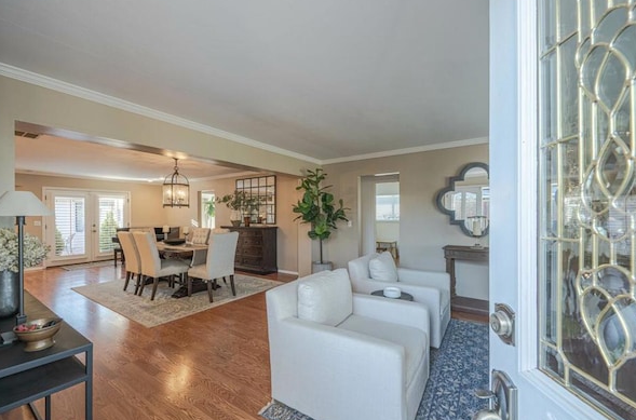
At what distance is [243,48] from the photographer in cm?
192

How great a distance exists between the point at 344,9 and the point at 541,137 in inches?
56.1

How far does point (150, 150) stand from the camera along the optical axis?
3.19 m

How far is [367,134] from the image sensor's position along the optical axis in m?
4.04

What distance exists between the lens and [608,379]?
1.52ft

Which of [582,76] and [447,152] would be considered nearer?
[582,76]

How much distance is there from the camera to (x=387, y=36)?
182cm

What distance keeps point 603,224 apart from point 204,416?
2284 millimetres

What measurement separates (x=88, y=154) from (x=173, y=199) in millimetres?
1903

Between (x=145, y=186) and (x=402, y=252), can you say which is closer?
(x=402, y=252)

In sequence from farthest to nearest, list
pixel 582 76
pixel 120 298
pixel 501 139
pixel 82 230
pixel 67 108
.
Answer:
pixel 82 230
pixel 120 298
pixel 67 108
pixel 501 139
pixel 582 76

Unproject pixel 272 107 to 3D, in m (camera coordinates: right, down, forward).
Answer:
(-0.47, -1.05, 2.96)

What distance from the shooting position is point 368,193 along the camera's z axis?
20.7 ft

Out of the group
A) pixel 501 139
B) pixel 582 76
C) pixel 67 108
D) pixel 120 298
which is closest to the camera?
pixel 582 76

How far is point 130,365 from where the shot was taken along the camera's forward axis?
98.6 inches

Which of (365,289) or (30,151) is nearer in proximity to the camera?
(365,289)

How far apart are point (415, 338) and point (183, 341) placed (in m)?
2.33

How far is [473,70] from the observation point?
225cm

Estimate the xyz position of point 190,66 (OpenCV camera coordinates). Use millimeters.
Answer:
(-950, -1070, 2137)

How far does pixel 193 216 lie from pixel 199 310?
16.3 feet

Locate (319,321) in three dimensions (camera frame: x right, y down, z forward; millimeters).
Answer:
(8, 779, 2003)

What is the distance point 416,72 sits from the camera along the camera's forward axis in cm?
228

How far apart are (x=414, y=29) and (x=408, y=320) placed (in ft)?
6.65
